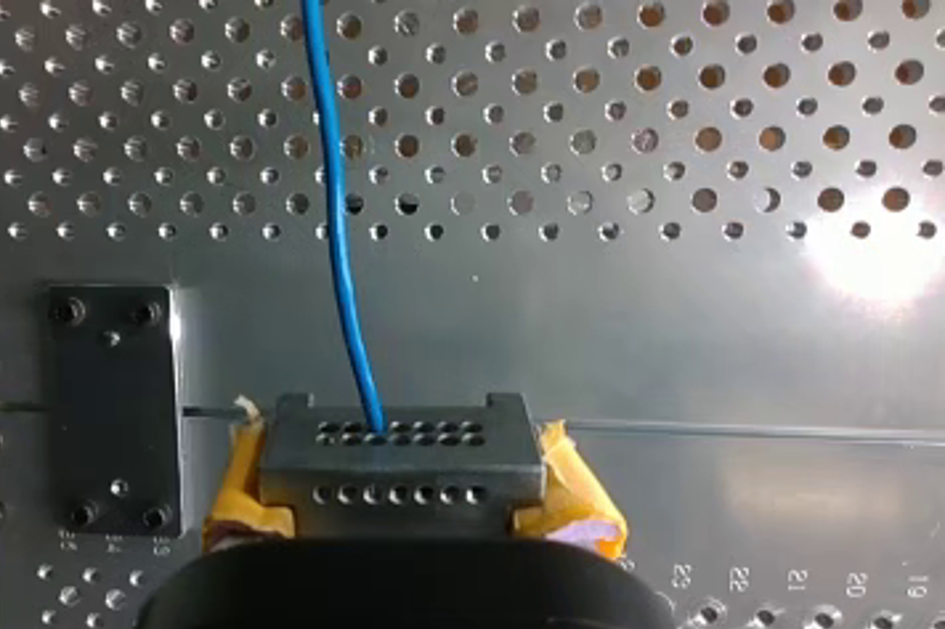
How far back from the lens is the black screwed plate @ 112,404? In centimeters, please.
The black screwed plate @ 112,404 sits about 30.9 cm away.
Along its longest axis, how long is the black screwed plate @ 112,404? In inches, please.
Maybe 3.8 in.
